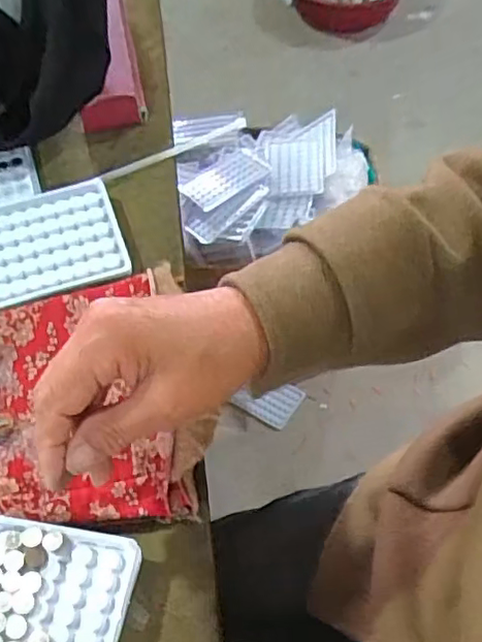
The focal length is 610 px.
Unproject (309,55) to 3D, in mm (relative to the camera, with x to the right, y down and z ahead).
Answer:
(167, -645, 1753)

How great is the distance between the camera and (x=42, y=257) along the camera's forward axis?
1.510ft

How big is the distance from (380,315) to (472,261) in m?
0.055

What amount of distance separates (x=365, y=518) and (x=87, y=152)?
37.8cm

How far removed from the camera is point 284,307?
0.298m

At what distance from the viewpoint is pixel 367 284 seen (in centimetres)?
31.2

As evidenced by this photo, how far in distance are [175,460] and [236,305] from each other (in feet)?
0.368

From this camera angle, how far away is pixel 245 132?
1.112 m

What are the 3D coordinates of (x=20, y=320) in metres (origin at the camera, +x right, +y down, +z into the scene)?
(-0.152, 0.003, 0.419)

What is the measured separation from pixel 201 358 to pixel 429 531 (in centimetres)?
22.4

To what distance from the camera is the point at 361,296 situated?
31.3 cm

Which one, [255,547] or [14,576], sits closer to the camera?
[14,576]

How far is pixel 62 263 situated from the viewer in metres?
0.457

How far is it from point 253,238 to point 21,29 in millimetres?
539

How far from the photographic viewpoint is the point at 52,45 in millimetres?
499

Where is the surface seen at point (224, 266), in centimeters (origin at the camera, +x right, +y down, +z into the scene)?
(-2.9, -7.4, 100.9)

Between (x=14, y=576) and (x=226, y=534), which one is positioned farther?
(x=226, y=534)

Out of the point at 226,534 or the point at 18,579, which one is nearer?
the point at 18,579

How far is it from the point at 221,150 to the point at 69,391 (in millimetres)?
887

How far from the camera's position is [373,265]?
12.25 inches

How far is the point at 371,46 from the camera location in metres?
1.764
